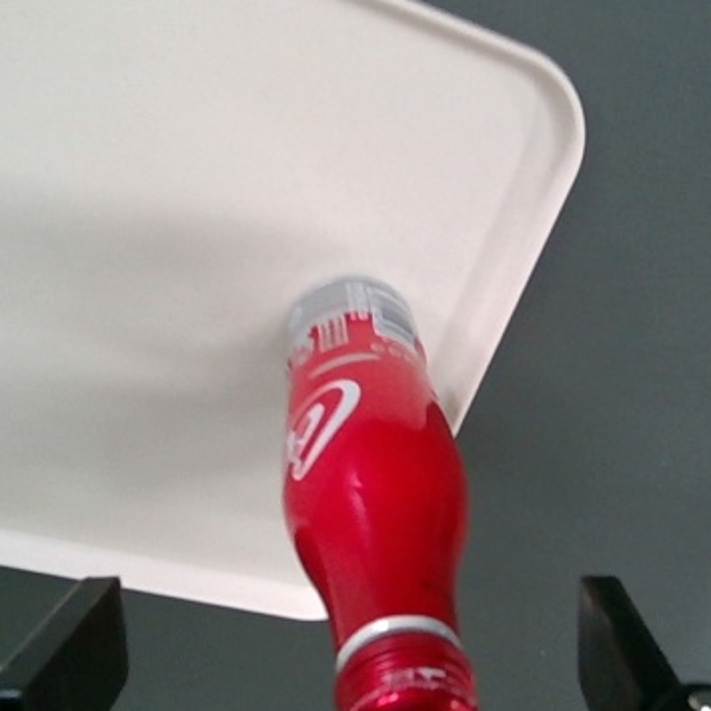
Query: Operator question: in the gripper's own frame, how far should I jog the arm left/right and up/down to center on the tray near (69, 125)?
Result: 10.1 cm to the left; 10.7 cm up
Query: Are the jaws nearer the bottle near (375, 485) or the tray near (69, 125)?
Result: The bottle
